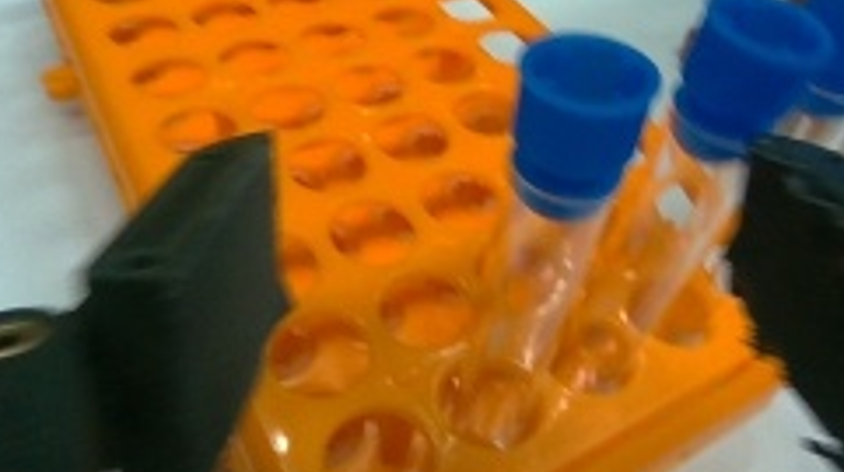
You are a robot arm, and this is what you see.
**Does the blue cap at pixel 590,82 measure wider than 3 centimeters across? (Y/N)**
N

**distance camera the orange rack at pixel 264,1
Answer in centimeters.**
22

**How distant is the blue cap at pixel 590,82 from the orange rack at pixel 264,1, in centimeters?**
15

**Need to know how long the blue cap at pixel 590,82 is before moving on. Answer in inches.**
1

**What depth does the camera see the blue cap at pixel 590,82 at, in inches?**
4

